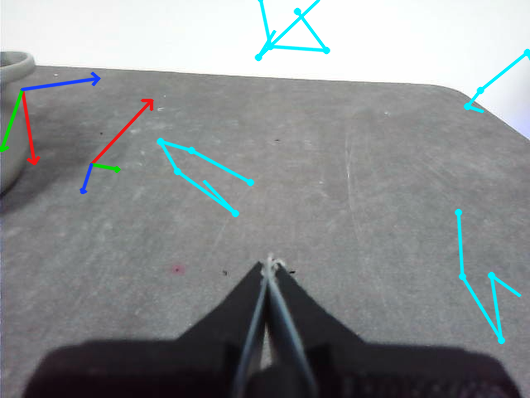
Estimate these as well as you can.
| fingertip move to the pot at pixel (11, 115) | Left: 23.2 cm, then up: 2.0 cm, then forward: 23.4 cm. |
